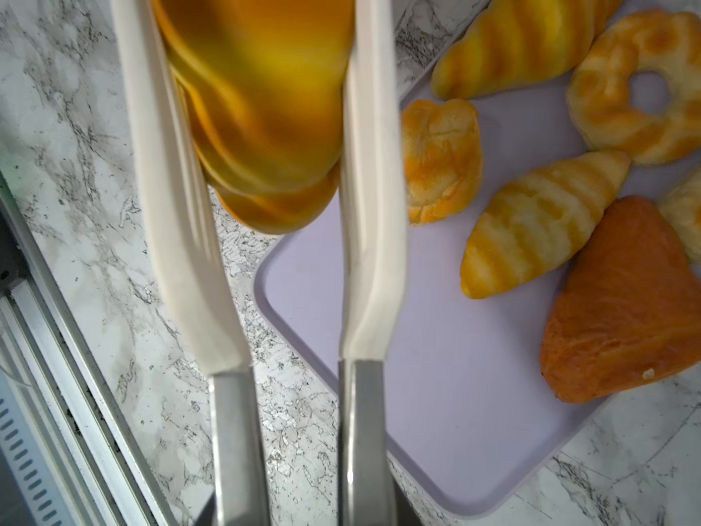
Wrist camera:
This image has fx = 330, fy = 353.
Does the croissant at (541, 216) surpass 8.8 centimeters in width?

no

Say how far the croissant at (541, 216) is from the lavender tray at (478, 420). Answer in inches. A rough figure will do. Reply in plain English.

As the crow flies, the croissant at (541, 216) to the lavender tray at (478, 420) is 6 inches.

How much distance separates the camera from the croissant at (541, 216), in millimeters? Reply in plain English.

The distance from the camera to the croissant at (541, 216) is 230 millimeters.

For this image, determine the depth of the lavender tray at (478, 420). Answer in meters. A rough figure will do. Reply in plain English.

The z-distance from the camera to the lavender tray at (478, 420) is 0.27 meters.

